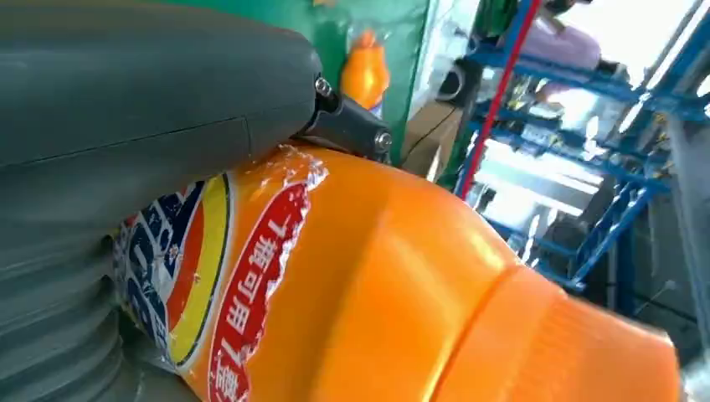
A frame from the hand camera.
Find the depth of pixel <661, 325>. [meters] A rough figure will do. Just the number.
3.45
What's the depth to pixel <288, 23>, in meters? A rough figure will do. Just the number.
0.41
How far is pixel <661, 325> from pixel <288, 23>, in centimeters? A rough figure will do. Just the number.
449
